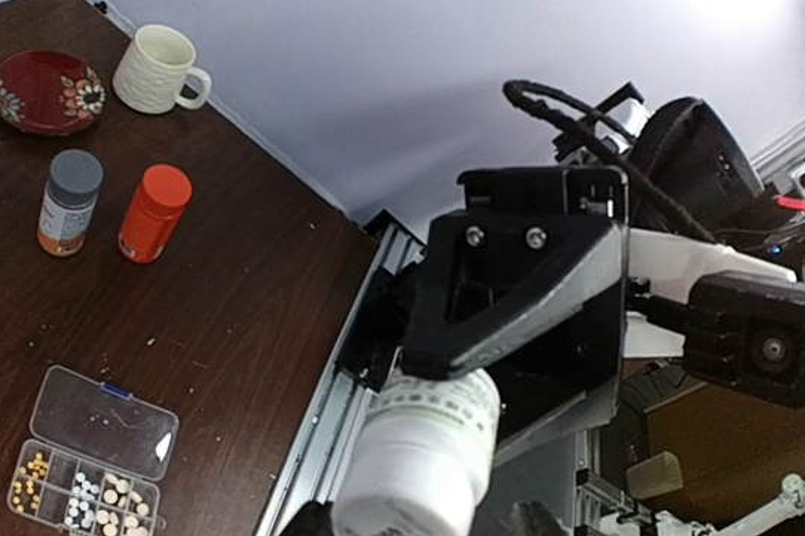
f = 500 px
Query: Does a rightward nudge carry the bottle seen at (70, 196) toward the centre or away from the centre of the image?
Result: Toward the centre
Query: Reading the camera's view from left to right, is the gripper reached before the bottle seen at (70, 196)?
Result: No
